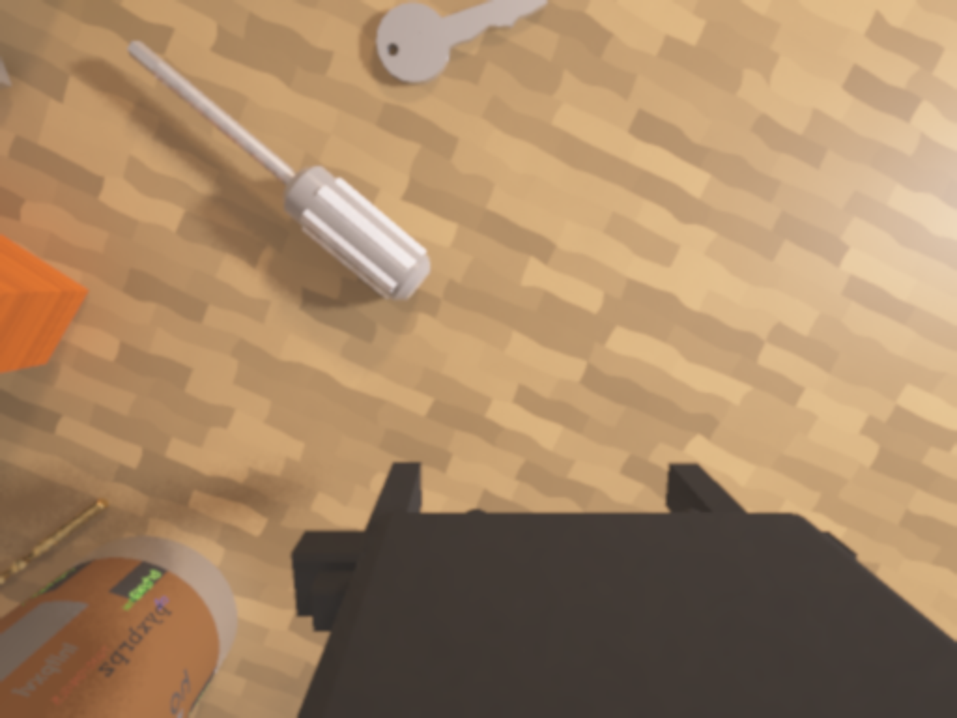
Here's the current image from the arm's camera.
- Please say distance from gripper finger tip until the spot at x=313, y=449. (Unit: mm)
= 99
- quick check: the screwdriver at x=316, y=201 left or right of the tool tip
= left
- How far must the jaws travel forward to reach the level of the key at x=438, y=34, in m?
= 0.061
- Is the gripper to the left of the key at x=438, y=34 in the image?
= No.
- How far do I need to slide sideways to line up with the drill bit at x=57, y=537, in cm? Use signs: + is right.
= -17.5
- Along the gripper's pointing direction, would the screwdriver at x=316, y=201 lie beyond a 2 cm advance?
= Yes.
